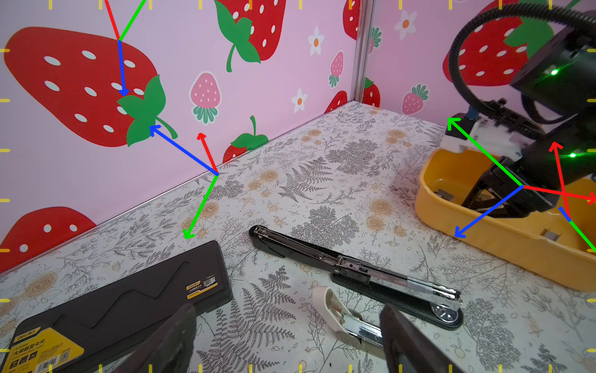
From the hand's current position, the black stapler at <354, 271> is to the right.
